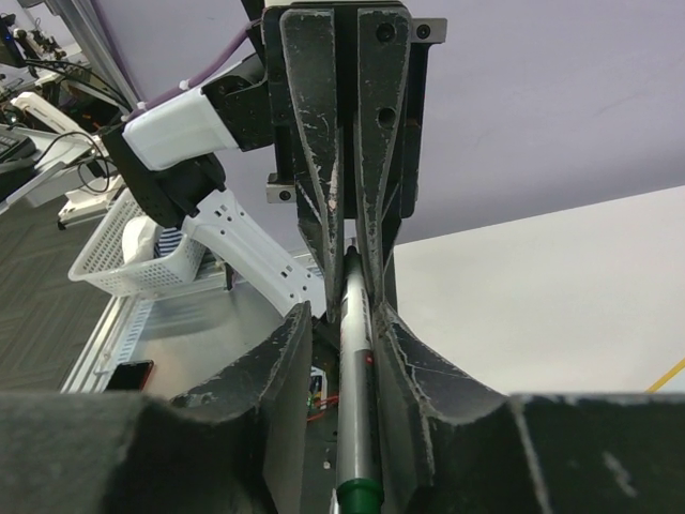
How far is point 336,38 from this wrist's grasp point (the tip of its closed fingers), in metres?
0.11

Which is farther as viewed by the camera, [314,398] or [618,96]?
[618,96]

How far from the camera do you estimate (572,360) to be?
58.2cm

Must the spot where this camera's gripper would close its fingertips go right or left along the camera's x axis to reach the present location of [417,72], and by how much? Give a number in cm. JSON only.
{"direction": "right", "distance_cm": 3.6}

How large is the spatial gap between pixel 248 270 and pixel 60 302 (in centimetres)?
249.5

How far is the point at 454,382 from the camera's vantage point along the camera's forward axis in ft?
0.27

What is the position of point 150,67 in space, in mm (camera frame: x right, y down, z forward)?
(-287, -282, 690)

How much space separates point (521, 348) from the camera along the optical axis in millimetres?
616

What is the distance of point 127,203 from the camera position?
1067mm

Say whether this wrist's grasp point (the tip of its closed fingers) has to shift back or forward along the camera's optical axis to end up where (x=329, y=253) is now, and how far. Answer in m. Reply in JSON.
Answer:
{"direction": "forward", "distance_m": 0.030}

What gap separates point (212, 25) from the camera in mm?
646

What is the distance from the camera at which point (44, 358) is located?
2.22 m

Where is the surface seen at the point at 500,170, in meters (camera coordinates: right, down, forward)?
(0.274, -0.149, 0.798)

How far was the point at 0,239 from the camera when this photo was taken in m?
3.46

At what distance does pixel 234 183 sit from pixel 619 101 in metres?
0.64

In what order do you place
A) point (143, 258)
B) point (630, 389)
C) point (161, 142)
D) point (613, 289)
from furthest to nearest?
point (143, 258)
point (613, 289)
point (630, 389)
point (161, 142)

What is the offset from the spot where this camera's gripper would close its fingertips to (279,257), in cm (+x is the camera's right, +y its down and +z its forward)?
(-7.5, -1.6, 41.0)

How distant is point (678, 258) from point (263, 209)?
667 millimetres

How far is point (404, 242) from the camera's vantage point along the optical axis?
0.92 meters

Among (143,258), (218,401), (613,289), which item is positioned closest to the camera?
(218,401)

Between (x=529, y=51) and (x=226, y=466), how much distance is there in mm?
749

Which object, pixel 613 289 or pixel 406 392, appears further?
pixel 613 289

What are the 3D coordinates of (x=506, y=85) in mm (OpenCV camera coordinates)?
(249, -260, 697)

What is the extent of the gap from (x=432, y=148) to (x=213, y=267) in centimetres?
49.8

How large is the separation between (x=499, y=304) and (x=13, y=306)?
2.94 meters

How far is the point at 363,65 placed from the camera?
0.18 m

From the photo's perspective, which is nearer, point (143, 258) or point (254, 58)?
point (254, 58)
